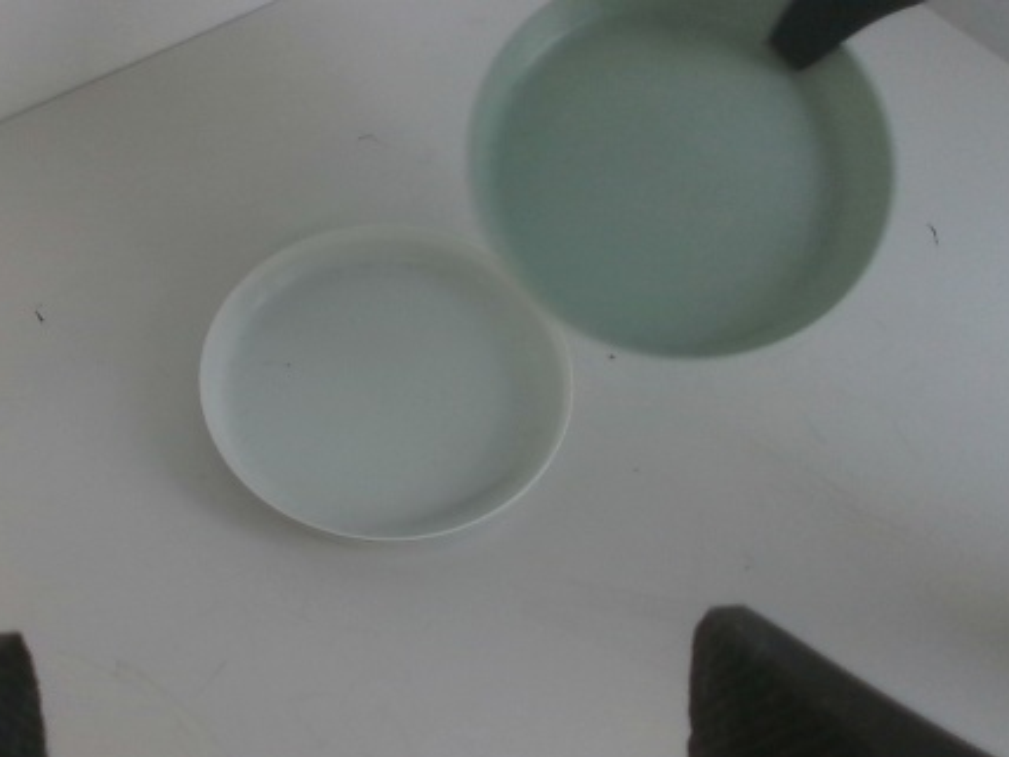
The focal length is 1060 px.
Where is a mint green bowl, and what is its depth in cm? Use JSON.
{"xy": [682, 168], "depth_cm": 46.6}
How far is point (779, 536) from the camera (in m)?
0.513
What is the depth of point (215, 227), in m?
0.623
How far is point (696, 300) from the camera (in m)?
0.451
